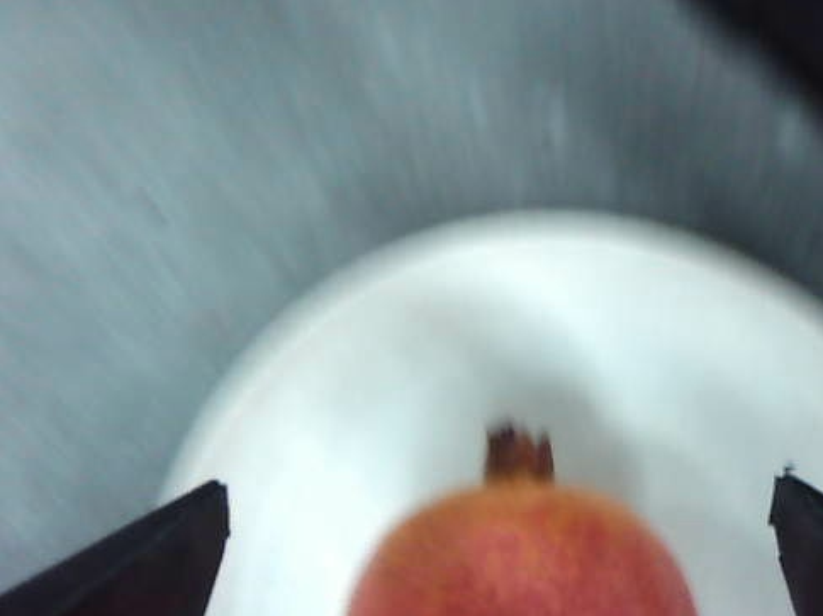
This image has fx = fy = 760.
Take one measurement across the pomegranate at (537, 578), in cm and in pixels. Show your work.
Real size ≈ 6.5 cm
Endpoints: (362, 578), (683, 578)
Size in pixels = 683 - 362 = 321 px
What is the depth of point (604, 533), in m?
0.15
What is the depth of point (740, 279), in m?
0.18
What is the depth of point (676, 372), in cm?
20.0
